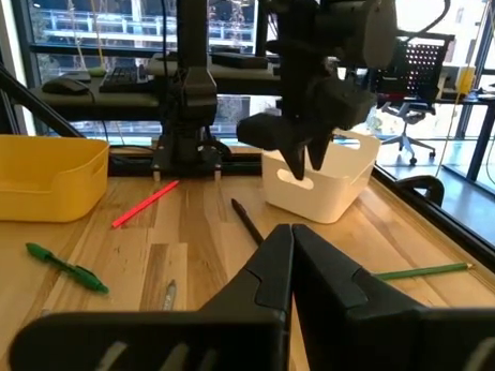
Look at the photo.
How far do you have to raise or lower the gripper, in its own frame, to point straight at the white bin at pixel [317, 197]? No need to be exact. 14 centimetres down
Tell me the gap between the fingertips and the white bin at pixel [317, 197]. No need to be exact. roughly 39 centimetres
